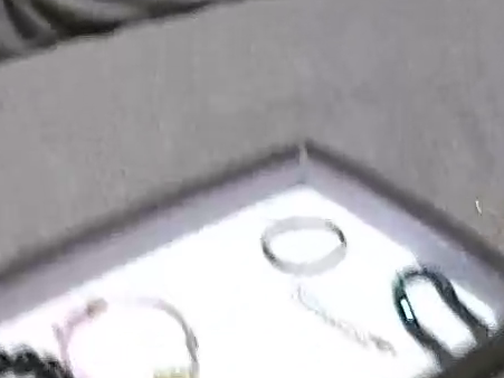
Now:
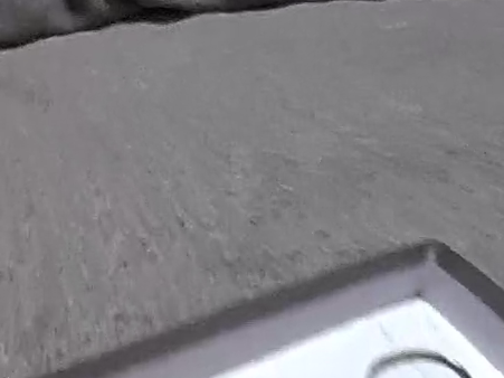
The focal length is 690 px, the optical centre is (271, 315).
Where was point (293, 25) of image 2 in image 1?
[210, 21]
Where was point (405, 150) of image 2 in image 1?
[299, 96]
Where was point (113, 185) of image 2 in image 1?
[67, 152]
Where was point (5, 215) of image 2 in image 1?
out of view
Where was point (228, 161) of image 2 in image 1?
[156, 124]
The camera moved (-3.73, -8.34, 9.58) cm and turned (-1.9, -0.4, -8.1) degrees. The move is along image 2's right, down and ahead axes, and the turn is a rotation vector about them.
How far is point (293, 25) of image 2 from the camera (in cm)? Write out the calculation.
In image 1: (210, 21)
Lens distortion: too large to triangulate
Depth by eye ≈ 62.0 cm
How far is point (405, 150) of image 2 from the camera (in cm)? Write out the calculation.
In image 1: (299, 96)
Lens distortion: too large to triangulate
Depth by eye ≈ 45.2 cm
